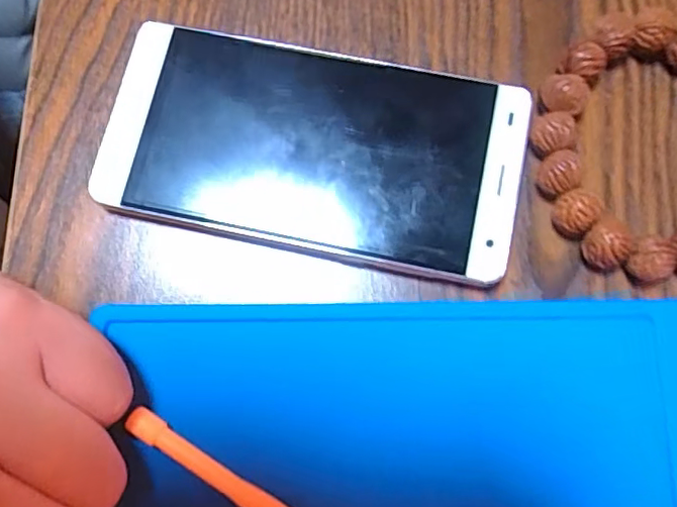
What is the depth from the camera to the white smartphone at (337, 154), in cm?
19.8
